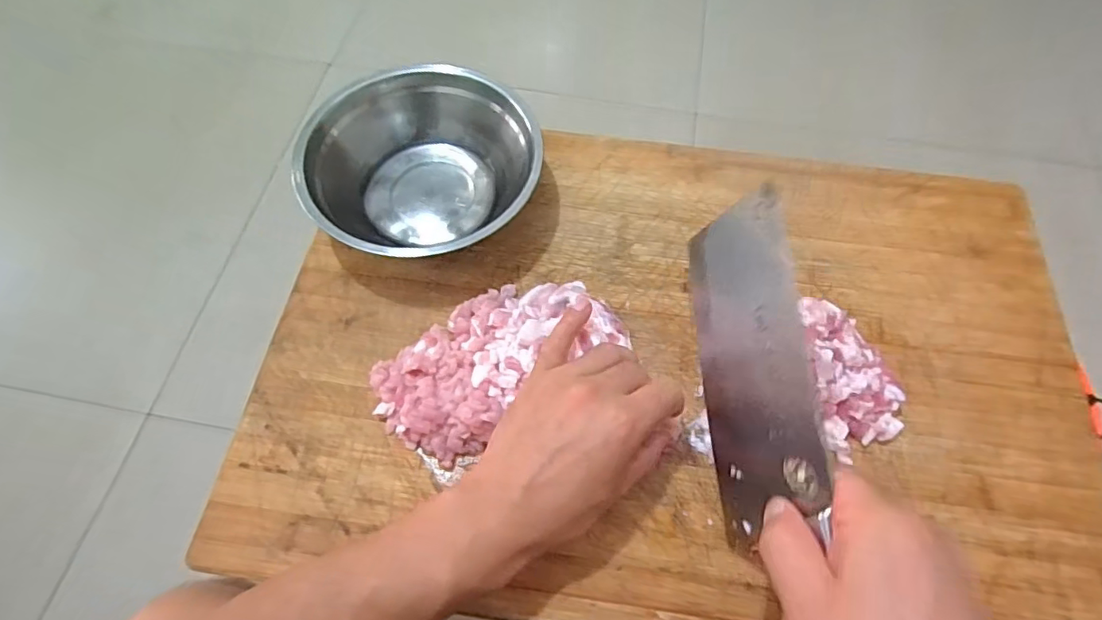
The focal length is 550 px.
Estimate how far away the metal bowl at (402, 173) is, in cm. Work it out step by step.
Opposite edges: (292, 161), (543, 161)
Actual span ≈ 19.9 cm
Span in the image = 543 - 292 = 251 px
Distance from the camera = focal length · actual span / span in the image = 550 · 19.9 / 251 = 43.6 cm
